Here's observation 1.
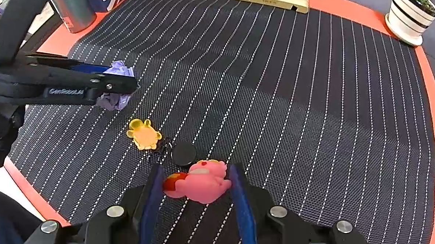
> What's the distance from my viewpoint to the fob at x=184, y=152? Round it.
21 cm
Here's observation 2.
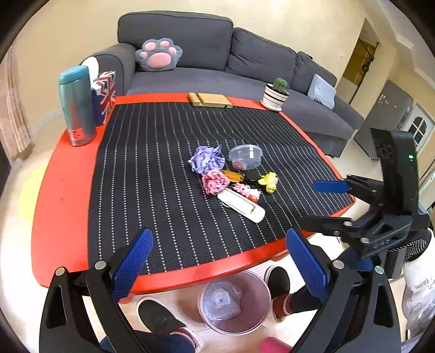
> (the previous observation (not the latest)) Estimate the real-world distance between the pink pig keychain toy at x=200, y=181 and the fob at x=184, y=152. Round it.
10 cm
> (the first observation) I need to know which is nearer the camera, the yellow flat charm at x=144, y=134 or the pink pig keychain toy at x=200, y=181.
the pink pig keychain toy
